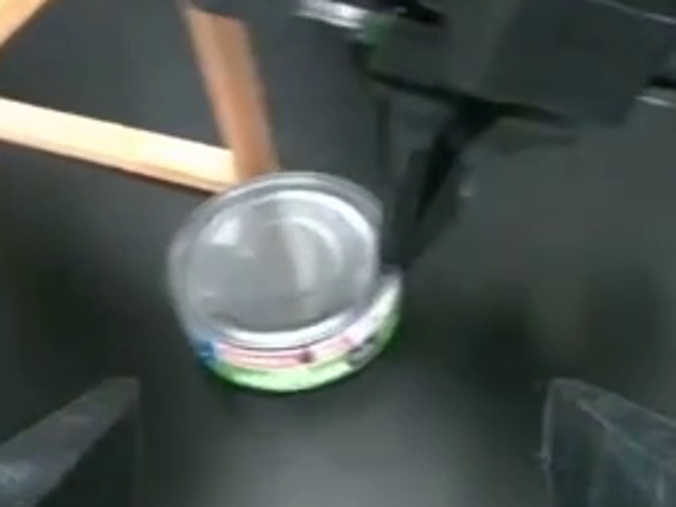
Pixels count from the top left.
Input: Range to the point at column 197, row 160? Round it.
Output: ~39 centimeters
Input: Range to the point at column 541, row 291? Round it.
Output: ~33 centimeters
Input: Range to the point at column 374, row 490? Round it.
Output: ~28 centimeters
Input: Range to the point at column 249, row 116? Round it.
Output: ~34 centimeters
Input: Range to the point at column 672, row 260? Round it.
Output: ~34 centimeters
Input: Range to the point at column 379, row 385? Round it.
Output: ~31 centimeters
